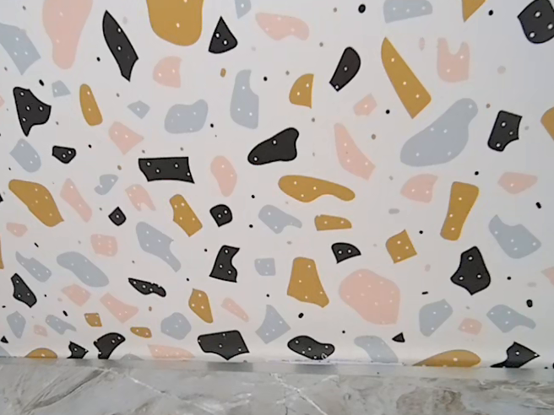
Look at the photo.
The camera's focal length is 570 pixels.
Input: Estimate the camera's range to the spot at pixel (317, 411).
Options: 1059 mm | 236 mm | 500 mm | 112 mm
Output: 500 mm
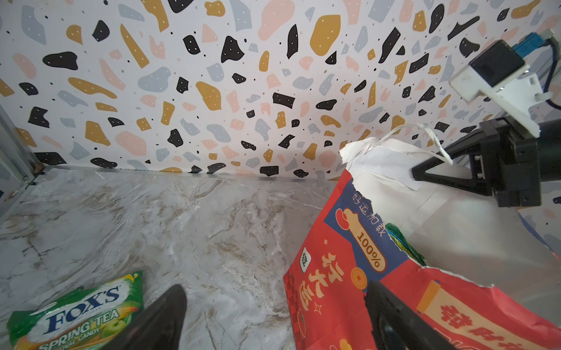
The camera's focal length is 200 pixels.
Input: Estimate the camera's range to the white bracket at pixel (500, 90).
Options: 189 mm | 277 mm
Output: 189 mm
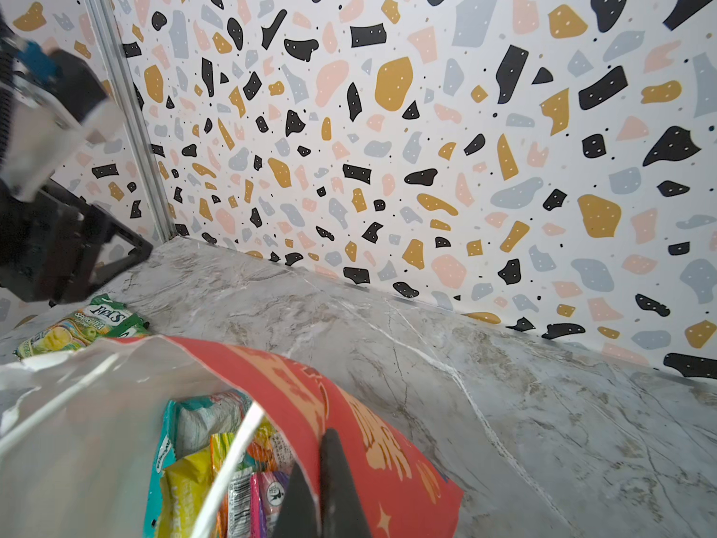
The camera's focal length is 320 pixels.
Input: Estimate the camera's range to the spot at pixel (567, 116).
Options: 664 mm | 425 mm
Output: 425 mm
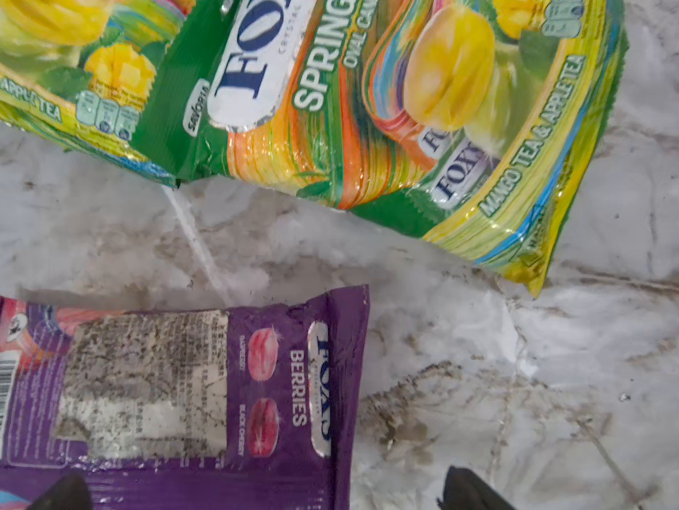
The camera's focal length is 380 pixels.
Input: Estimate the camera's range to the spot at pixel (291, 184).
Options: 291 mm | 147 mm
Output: 147 mm
